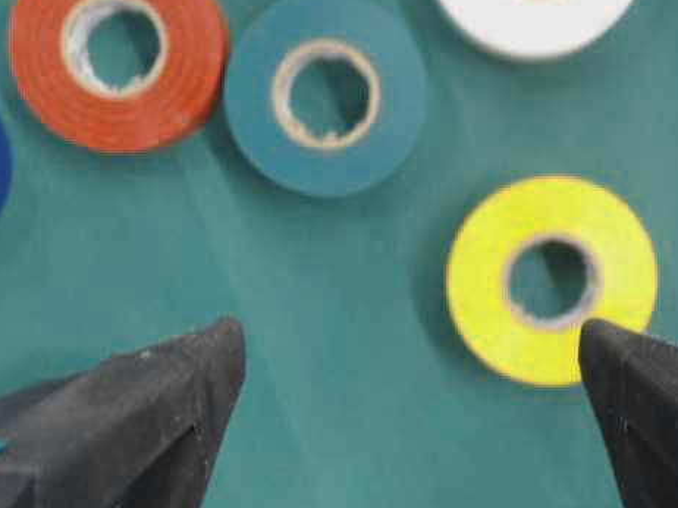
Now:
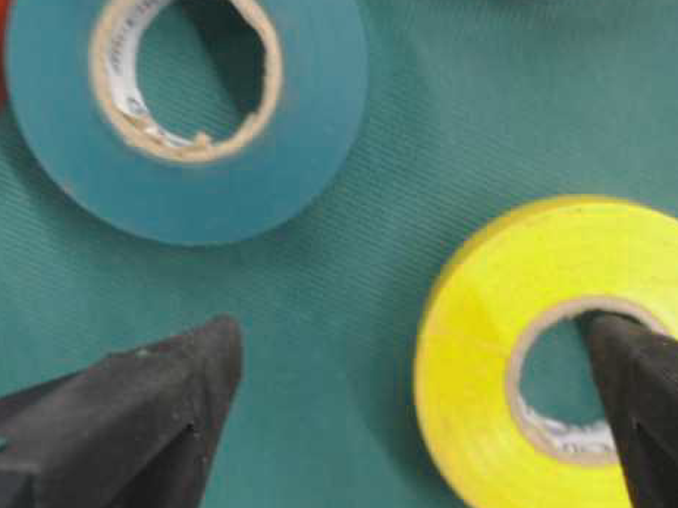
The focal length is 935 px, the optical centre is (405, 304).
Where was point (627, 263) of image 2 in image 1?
[571, 213]
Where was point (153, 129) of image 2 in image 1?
[303, 129]
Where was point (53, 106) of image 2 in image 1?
[249, 115]
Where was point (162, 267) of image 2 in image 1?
[297, 215]
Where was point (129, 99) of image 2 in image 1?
[290, 112]
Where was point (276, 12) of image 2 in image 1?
[377, 66]
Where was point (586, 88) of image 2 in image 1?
[550, 116]
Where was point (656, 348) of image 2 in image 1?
on the gripper
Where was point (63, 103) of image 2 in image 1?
[255, 113]
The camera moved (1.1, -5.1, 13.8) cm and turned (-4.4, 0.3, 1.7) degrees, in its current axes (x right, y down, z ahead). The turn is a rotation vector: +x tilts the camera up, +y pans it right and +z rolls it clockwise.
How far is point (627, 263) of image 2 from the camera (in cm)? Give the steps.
In image 1: (571, 213)
Lens distortion: small
With the camera's turn undone = (571, 213) rotated by (4.4, -0.3, -1.7) degrees = (564, 135)
Parallax in y = 135 − 263 = -128 px
Pixels from centre = 135 − 304 = -169 px
Depth = (focal length × move down − pixels from centre × move ahead) / parallax = (935 × (-5.1) − (-169) × 13.8) / (-128) = (-4768.5 − (-2332.2)) / (-128) = -2436.3 / (-128) = 19.0 cm
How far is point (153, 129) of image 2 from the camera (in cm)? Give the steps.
In image 1: (303, 129)
Lens distortion: small
With the camera's turn undone = (303, 129) rotated by (4.4, -0.3, -1.7) degrees = (290, 57)
Parallax in x = 290 − 153 = 137 px
Pixels from centre = 290 − 405 = -115 px
Depth = (focal length × move right − pixels from centre × move ahead) / parallax = (935 × 1.1 − (-115) × 13.8) / 137 = (1028.5 − (-1587)) / 137 = 2615.5 / 137 = 19.1 cm
